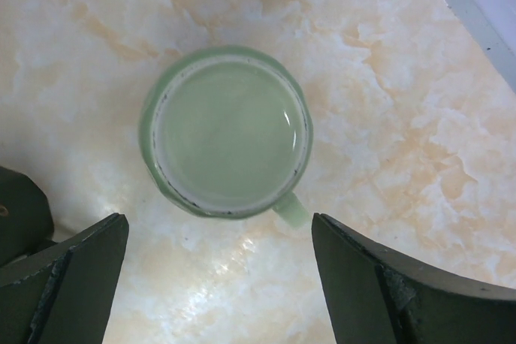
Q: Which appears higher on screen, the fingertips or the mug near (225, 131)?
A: the mug near (225, 131)
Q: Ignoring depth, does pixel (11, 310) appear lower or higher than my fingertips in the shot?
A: lower
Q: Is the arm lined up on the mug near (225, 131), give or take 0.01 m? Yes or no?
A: no
